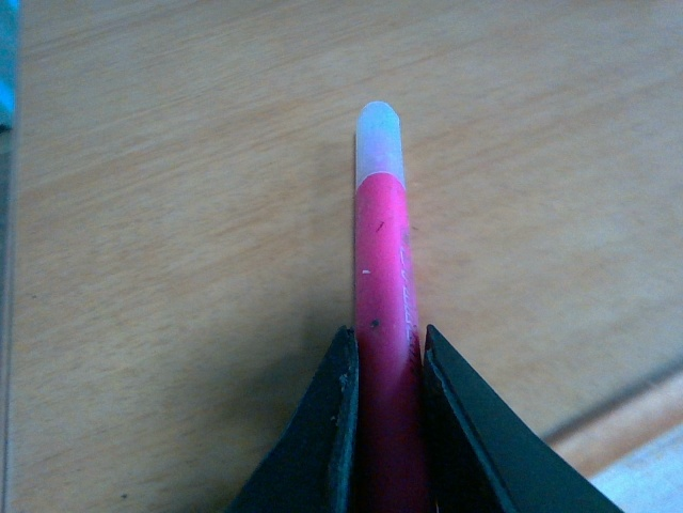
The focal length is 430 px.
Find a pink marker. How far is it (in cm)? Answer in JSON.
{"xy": [392, 460], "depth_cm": 7.9}
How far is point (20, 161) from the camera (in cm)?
16.9
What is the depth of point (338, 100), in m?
0.170
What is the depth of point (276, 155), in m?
0.154
